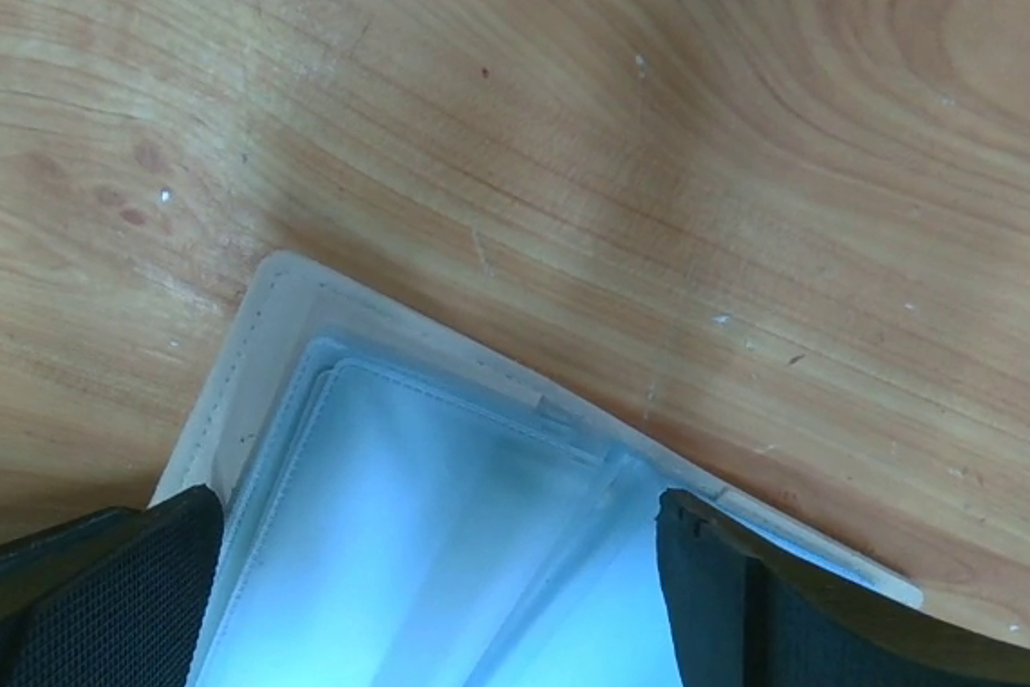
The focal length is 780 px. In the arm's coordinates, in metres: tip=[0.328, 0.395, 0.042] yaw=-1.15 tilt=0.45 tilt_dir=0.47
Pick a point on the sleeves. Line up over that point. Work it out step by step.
Sleeves: at (434, 592)
Spot straight below the gripper: (441, 481)
Gap right in the image ~ -0.001 m
Gap up in the image ~ -0.028 m
Image right, in the arm's axes = (cos(yaw), sin(yaw)) = (cos(-1.15), sin(-1.15)) = (0.408, -0.913)
Image up, in the arm's axes = (-sin(yaw), cos(yaw)) = (0.913, 0.408)
Move = gap right * image right + gap up * image up = -0.001 * (0.408, -0.913) + (-0.028) * (0.913, 0.408) = (-0.026, -0.011) m
Goal = tip + move = (0.328, 0.395) + (-0.026, -0.011) = (0.302, 0.384) m
Distance to move = sqrt((-0.026)**2 + (-0.011)**2) = 0.028 m
Lined up to begin with (within 0.02 m)? 0.028 >= 0.02, so no
